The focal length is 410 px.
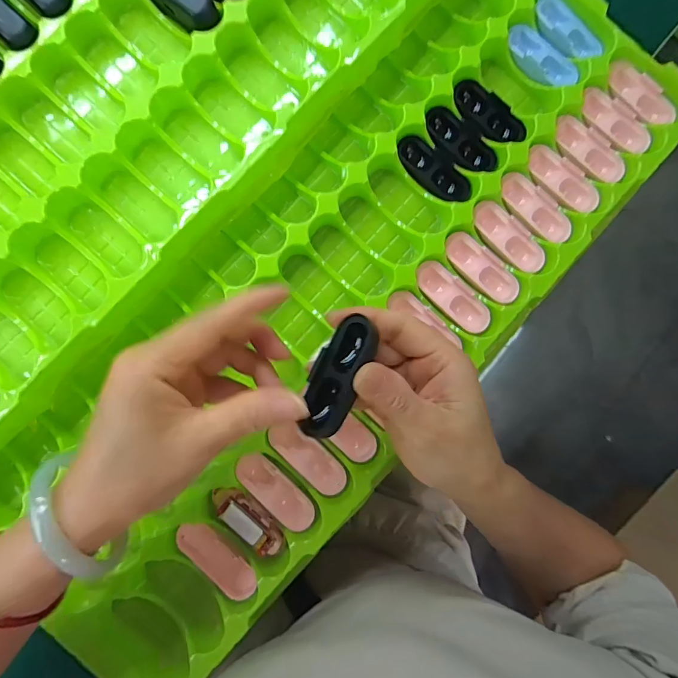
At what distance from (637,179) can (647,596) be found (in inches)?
11.09

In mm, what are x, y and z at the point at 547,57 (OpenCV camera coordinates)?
(158, -216, 301)

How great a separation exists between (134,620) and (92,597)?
30mm

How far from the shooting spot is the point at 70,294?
0.26m

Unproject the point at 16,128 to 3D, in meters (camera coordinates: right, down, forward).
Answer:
(-0.213, -0.139, 0.246)

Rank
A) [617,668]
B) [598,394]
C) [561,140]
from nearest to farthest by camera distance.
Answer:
1. [617,668]
2. [561,140]
3. [598,394]

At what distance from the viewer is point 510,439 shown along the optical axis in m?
1.13

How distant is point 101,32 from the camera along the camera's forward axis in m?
0.25

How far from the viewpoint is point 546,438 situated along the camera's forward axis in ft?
3.45

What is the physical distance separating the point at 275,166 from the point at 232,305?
127mm

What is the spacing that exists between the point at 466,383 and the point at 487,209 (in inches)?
5.82

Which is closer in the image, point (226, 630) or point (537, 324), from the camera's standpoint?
point (226, 630)

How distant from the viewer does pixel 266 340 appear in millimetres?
219

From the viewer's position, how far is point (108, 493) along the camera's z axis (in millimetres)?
176

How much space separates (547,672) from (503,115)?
13.43 inches

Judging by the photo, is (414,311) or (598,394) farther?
(598,394)

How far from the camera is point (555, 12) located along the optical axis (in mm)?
299

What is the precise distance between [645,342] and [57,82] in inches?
48.64

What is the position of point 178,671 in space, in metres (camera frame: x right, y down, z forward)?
(-0.101, 0.205, 0.266)

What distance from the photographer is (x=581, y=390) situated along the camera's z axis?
3.313ft

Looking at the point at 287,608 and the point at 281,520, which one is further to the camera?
the point at 287,608

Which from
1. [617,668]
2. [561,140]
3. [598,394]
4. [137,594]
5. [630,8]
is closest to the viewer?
[617,668]

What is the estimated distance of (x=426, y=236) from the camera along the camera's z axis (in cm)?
28.3
